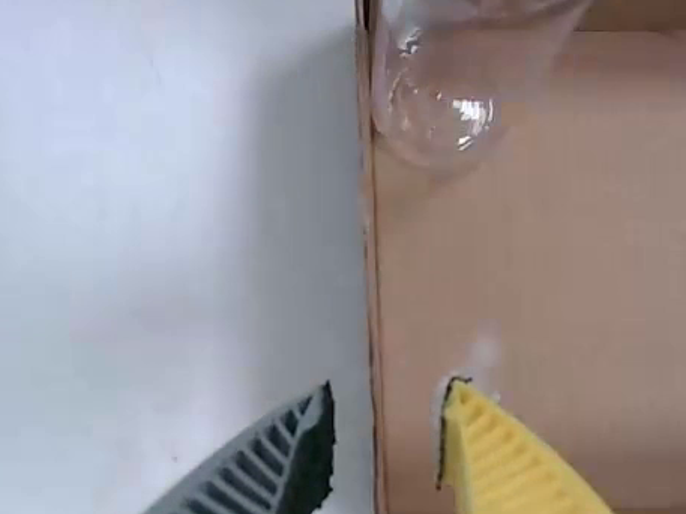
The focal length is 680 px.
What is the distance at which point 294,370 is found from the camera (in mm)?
190

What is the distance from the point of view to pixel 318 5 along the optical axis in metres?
0.213

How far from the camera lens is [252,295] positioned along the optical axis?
195 mm

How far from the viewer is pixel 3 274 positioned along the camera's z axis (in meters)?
0.198

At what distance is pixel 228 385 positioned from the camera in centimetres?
18.9

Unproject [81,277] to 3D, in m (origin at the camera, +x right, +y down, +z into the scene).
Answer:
(-0.074, 0.006, 0.197)

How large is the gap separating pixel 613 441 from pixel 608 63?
0.113 meters

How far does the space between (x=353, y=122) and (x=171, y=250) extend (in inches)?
2.56

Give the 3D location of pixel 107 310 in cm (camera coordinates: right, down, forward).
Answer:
(-6.6, 1.5, 19.5)

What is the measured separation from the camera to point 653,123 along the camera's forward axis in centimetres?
20.4

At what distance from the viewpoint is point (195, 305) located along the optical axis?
19.4 cm

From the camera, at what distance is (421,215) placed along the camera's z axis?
200 mm

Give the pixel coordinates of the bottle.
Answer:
[479, 24]

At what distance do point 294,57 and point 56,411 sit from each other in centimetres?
12.2

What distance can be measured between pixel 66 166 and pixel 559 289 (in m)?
0.147
